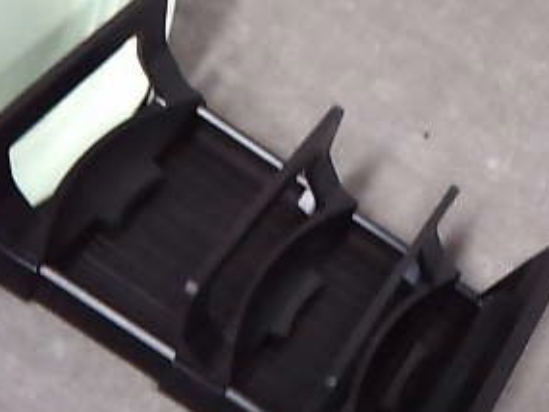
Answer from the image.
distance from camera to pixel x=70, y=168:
36.8 cm
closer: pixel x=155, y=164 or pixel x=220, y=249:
pixel x=220, y=249
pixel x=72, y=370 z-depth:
34.5 cm
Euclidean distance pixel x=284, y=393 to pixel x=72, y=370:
8.2 cm
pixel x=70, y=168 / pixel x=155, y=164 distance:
3.7 cm
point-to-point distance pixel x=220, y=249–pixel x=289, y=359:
7.9 cm
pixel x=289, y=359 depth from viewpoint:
35.7 cm
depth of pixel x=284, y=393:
34.8 cm
